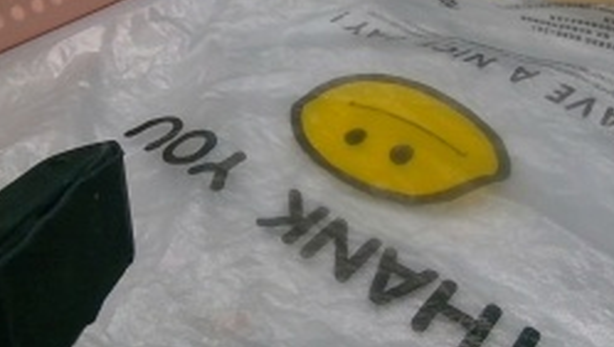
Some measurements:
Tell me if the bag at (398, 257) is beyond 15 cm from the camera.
yes

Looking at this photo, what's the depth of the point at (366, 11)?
37.5 cm

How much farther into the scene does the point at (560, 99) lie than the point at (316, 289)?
6.9 cm

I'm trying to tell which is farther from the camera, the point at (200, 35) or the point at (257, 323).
the point at (200, 35)

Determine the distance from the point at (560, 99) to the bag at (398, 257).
13.8 cm

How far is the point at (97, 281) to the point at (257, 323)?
12.9 cm

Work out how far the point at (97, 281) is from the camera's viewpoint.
8.1 cm

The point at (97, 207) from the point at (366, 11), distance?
32.8 cm

